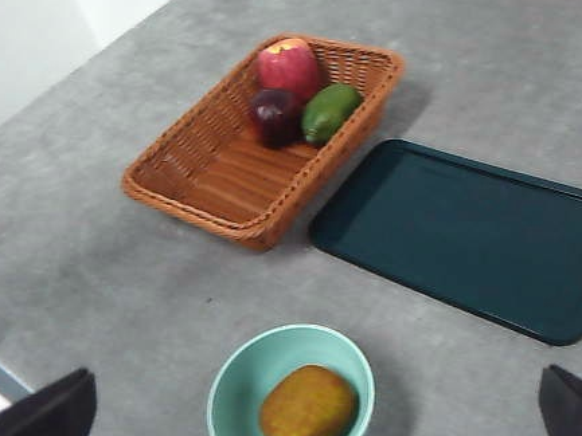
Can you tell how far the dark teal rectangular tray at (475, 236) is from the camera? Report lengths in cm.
55.2

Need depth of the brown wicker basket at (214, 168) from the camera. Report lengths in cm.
67.9

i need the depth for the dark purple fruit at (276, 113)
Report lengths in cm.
63.6

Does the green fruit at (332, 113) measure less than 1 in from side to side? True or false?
false

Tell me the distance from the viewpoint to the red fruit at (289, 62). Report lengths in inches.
26.3

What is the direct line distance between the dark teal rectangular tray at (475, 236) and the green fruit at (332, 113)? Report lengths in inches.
7.7

